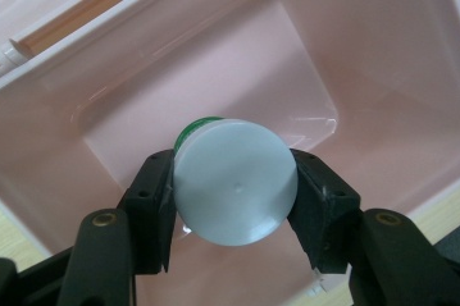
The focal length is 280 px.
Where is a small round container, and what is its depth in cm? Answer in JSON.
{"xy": [235, 169], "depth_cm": 8.7}
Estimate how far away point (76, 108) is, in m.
0.22
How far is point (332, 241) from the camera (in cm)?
7.4
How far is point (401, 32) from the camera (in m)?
0.16
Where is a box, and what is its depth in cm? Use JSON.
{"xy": [347, 73], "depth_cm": 21.9}
